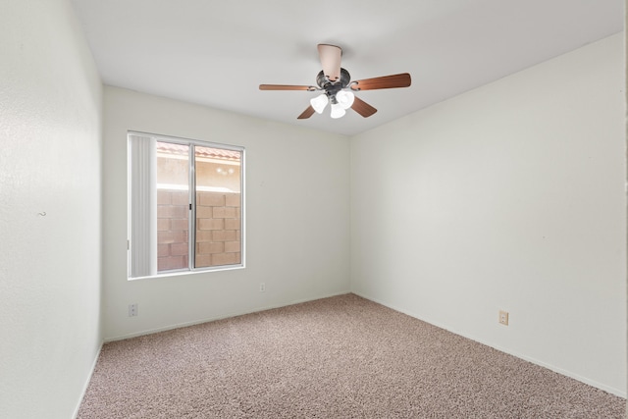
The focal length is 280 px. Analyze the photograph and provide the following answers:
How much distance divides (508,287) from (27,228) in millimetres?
3108

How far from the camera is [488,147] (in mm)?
2539

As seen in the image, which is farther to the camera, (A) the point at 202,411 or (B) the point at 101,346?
(B) the point at 101,346

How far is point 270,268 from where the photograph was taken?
3.48 m

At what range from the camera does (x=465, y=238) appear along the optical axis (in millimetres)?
2713

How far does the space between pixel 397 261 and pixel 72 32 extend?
3.47 meters

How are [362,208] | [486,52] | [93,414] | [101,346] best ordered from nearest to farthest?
[93,414] → [486,52] → [101,346] → [362,208]

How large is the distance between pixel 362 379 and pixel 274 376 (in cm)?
65

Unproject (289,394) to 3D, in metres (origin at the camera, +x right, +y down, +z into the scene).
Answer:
(-0.16, 1.24, 1.84)

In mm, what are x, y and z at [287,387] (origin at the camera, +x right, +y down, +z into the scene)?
(-181, 1239, 1926)

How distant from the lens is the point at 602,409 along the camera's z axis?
1.70m

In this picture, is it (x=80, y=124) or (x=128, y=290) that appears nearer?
(x=80, y=124)

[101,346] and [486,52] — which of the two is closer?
[486,52]

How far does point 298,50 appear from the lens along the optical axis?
6.68ft

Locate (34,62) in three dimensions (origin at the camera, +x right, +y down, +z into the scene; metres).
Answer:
(-1.07, -0.56, 1.05)

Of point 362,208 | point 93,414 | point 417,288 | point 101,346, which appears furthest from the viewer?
point 362,208

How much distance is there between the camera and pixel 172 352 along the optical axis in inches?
93.9

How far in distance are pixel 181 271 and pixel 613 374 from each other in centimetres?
369

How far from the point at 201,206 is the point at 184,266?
27.5 inches

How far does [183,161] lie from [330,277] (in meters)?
2.45

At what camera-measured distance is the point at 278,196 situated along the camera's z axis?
3.56 m

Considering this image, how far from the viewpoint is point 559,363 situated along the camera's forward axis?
2.08 m

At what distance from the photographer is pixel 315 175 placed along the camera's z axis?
3869 mm
